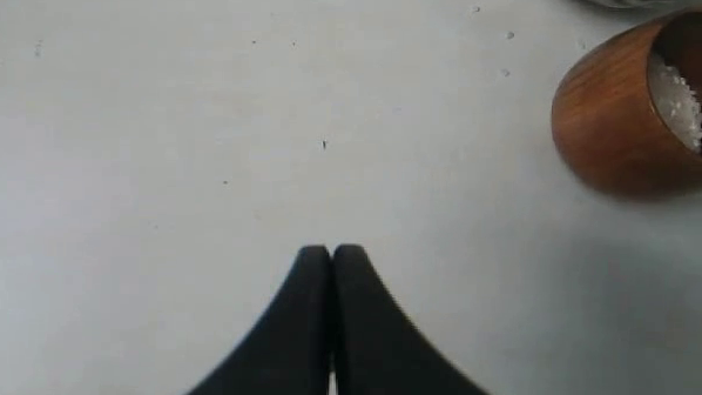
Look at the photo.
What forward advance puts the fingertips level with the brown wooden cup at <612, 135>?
12 centimetres
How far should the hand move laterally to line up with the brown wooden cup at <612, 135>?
right by 11 centimetres
